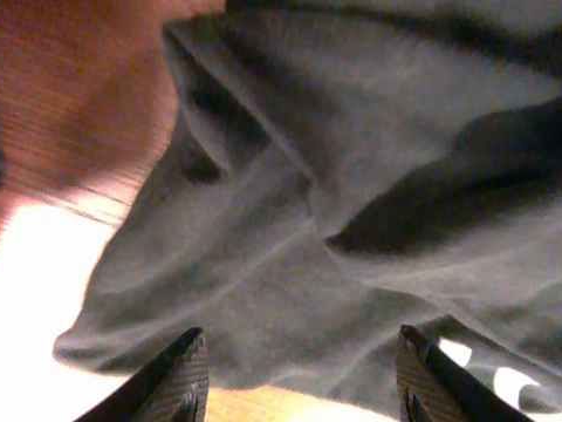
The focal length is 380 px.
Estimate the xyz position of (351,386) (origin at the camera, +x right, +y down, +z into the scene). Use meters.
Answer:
(0.033, 0.082, 0.175)

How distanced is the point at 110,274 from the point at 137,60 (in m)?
0.09

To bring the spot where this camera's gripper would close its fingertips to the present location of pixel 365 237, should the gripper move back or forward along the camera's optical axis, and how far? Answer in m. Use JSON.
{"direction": "forward", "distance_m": 0.051}

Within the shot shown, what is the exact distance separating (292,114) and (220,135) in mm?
27

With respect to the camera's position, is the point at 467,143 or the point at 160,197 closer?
the point at 467,143

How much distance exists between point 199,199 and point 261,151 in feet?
0.10

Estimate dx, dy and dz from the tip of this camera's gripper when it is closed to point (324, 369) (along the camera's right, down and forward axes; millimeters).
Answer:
(15, 39, 78)

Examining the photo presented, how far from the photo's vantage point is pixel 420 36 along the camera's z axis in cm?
12.5

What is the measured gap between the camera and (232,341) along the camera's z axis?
0.18 m

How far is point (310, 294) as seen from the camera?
163 millimetres

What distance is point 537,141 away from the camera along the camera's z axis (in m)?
0.13

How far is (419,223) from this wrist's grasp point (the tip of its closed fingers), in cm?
7.2

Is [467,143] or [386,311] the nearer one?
[467,143]

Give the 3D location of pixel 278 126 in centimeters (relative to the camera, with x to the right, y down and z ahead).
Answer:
(-0.1, -3.1, 14.0)

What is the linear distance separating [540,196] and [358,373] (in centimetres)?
10.5

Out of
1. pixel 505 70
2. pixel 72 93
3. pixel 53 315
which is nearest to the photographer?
pixel 505 70

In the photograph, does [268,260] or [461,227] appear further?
[268,260]

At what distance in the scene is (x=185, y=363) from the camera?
0.257 ft

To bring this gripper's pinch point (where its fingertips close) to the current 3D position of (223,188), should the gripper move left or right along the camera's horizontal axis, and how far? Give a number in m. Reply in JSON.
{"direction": "left", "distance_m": 0.028}

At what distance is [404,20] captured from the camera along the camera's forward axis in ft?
0.41

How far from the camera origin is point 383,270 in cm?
14.4

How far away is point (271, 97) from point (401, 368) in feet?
0.32

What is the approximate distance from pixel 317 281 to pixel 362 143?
0.06m

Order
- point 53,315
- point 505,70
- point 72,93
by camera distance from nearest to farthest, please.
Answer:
point 505,70
point 72,93
point 53,315

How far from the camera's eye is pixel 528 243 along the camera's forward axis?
0.14 m

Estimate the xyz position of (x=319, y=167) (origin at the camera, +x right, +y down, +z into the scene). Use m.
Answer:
(0.015, -0.017, 0.144)

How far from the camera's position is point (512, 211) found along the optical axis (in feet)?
0.43
